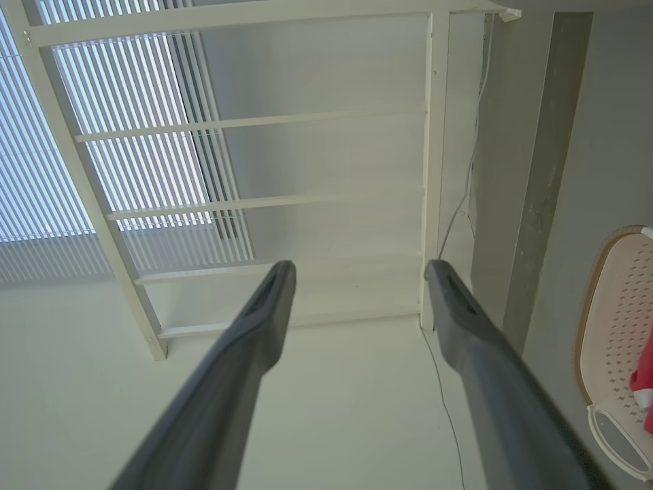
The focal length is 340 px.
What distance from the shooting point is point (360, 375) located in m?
1.03

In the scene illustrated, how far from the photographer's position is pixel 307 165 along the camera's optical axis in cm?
109.1

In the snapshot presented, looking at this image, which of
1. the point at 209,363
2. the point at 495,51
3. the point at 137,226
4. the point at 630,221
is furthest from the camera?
the point at 137,226

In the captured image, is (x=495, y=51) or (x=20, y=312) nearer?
(x=495, y=51)

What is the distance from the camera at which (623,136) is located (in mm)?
505

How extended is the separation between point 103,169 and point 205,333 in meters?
0.58

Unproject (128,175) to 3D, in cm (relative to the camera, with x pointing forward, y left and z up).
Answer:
(93.9, 54.1, 19.2)

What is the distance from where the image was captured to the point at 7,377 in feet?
3.80

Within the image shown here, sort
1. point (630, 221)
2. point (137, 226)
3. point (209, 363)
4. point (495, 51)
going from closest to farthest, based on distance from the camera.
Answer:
1. point (209, 363)
2. point (630, 221)
3. point (495, 51)
4. point (137, 226)

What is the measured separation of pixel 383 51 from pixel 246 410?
3.490ft

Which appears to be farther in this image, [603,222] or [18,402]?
[18,402]

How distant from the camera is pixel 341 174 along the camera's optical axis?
110.1 centimetres

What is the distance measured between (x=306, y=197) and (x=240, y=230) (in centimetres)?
31.1

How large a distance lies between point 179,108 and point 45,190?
0.64m

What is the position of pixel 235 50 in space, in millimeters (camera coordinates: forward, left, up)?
(934, 255, 548)

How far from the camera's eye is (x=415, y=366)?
102.5cm

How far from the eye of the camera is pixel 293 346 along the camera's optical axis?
1.06 meters

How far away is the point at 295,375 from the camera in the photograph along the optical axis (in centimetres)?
105.1

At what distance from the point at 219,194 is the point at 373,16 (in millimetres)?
602

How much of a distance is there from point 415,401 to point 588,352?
631mm

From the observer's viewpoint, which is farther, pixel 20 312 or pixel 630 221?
pixel 20 312

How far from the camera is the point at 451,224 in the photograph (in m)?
1.12

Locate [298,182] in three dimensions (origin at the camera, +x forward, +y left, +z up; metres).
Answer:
(1.115, 0.090, 0.211)
